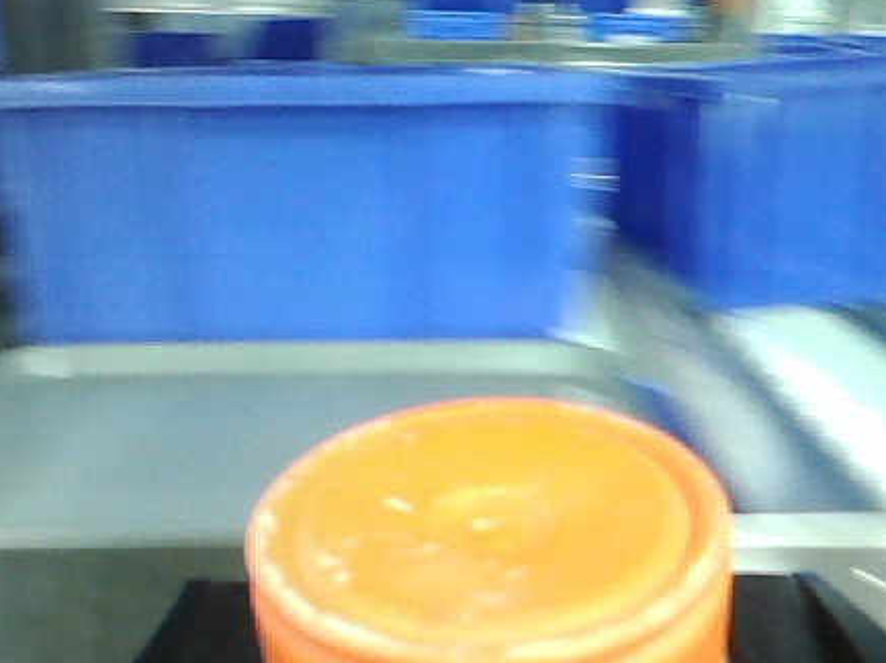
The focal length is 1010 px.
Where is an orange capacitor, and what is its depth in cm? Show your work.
Pixel: (490, 608)
Endpoints: (260, 644), (727, 644)
Size in the image = 727 - 260 = 467 px
Actual size ≈ 4.0 cm
Distance = focal length × actual size / size in the image = 1010 × 4.0 / 467 = 8.7 cm
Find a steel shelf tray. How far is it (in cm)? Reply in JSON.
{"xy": [144, 443], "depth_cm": 50.5}
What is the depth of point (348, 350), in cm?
59.1
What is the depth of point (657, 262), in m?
0.784
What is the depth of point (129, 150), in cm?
55.3
